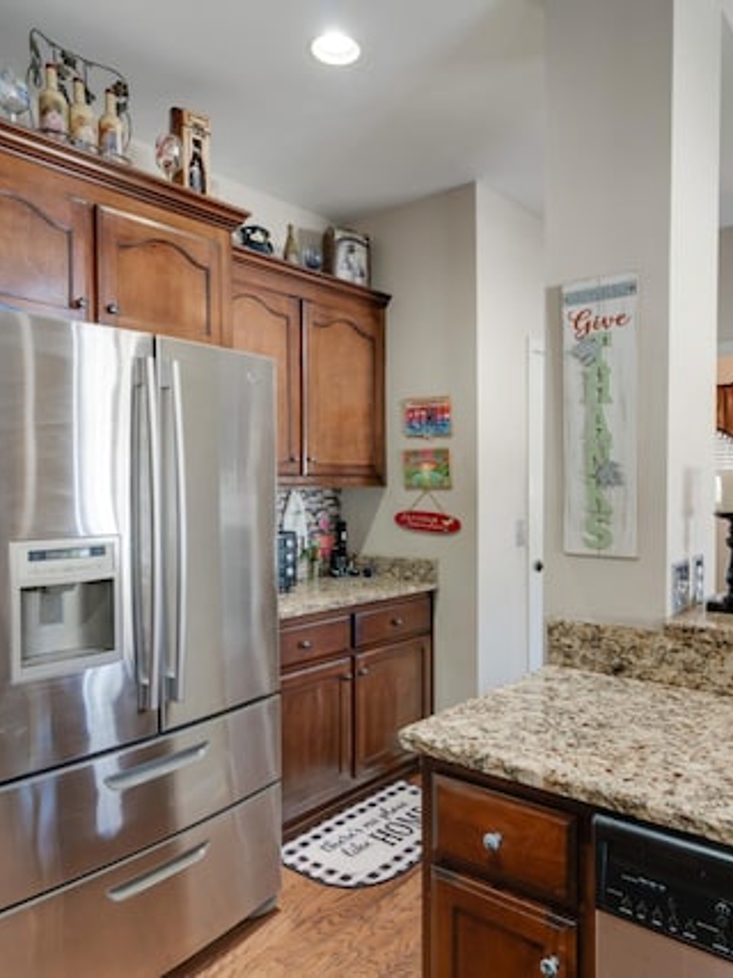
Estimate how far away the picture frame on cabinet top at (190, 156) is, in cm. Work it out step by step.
Edges: (189, 110), (193, 191)
Real size ≈ 28.7 cm
Size in the image = √((193 - 189)² + (191 - 110)²) = 81 px
Focal length ≈ 700 px
Depth = focal length · real size / size in the image = 700 · 28.7 / 81 = 248.0 cm
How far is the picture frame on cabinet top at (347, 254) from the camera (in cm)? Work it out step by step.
Edges: (347, 229), (347, 282)
Real size ≈ 26.4 cm
Size in the image = 282 - 229 = 53 px
Depth = focal length · real size / size in the image = 700 · 26.4 / 53 = 348.7 cm
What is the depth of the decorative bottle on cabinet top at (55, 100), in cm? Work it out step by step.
Edges: (53, 64), (53, 135)
Real size ≈ 21.1 cm
Size in the image = 135 - 64 = 71 px
Depth = focal length · real size / size in the image = 700 · 21.1 / 71 = 208.0 cm
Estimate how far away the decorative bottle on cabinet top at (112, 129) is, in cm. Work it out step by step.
Edges: (111, 90), (113, 158)
Real size ≈ 21.9 cm
Size in the image = √((113 - 111)² + (158 - 90)²) = 68 px
Depth = focal length · real size / size in the image = 700 · 21.9 / 68 = 225.4 cm
